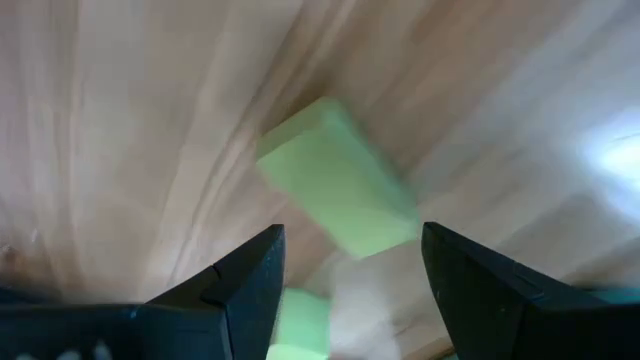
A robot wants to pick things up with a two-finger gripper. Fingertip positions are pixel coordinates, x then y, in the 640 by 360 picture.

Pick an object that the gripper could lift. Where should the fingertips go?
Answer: [[265, 186], [427, 140]]

